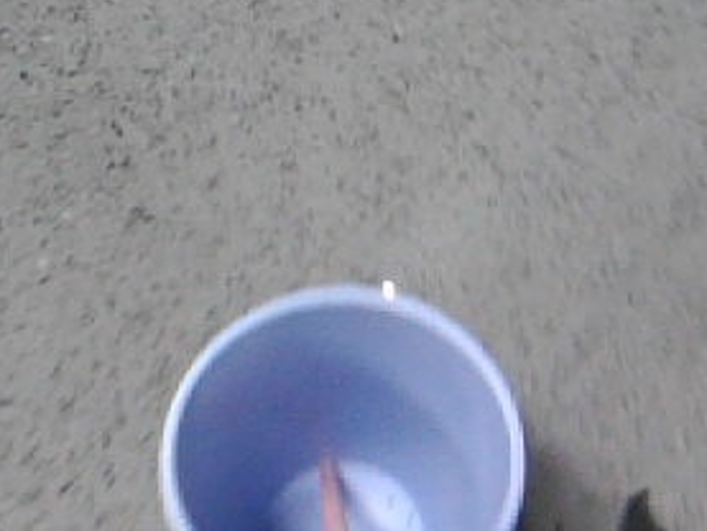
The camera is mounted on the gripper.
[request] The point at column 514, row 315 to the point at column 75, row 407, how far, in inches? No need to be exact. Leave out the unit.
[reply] 5
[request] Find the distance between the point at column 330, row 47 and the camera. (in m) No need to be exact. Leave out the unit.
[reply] 0.43
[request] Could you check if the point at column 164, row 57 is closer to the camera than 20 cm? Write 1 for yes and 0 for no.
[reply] 0
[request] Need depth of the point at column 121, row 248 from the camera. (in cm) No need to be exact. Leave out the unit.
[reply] 40
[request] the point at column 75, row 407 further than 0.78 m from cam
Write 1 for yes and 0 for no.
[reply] 0
